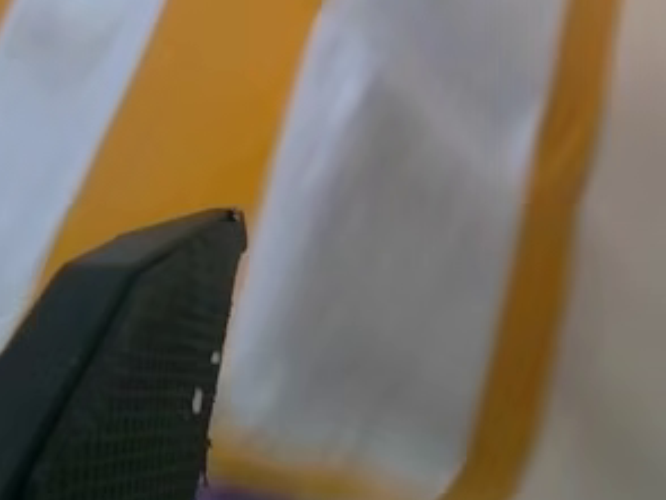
How far away from the viewer does the point at (508, 116) sit?
Answer: 0.199 m.
Quick one: depth of the point at (474, 30)?
Answer: 0.189 m.
What's the distance to the point at (175, 227) from the camera position?
Answer: 0.094 m.
Is the point at (44, 378) further back in the scene than the point at (504, 73)? Answer yes or no.
Answer: No.
how far away is the point at (431, 281) from the camera in this shot
Answer: 0.180 m.
Does the point at (266, 26) sit beyond the 0.3 m mark from the camera? Answer yes or no.
Answer: No.
